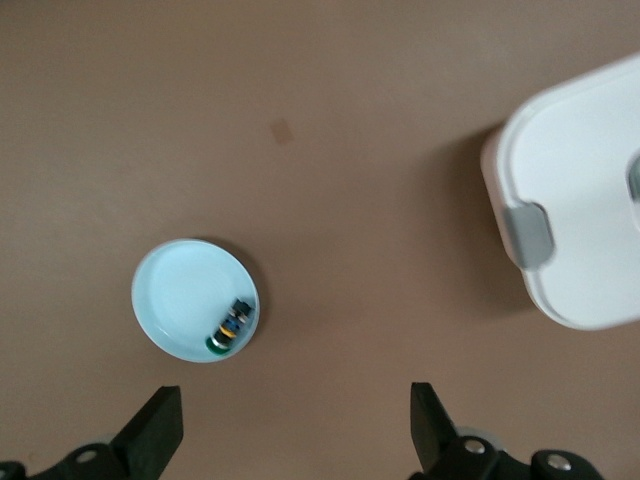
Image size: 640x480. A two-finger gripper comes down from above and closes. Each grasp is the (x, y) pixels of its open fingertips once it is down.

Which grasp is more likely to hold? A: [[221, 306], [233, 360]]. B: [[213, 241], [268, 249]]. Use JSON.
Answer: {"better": "A", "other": "finger_hits_object"}

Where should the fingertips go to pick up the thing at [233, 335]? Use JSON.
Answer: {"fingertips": [[215, 318], [246, 350]]}

